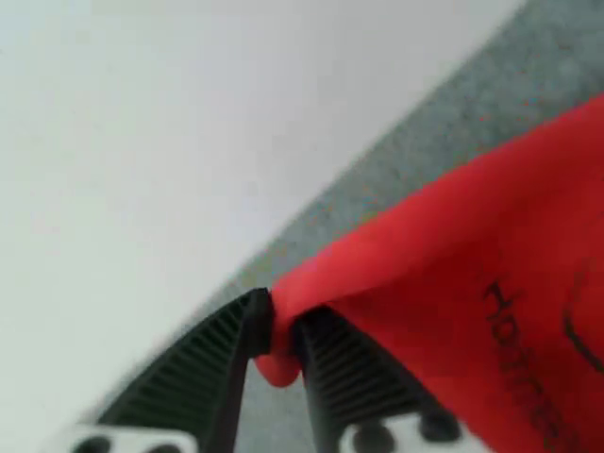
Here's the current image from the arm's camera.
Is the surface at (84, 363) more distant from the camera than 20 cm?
yes
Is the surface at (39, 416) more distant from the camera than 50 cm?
no
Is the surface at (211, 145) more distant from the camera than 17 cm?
yes
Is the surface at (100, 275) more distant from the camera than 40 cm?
no
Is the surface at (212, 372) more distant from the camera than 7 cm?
yes
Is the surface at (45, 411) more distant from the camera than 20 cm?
yes
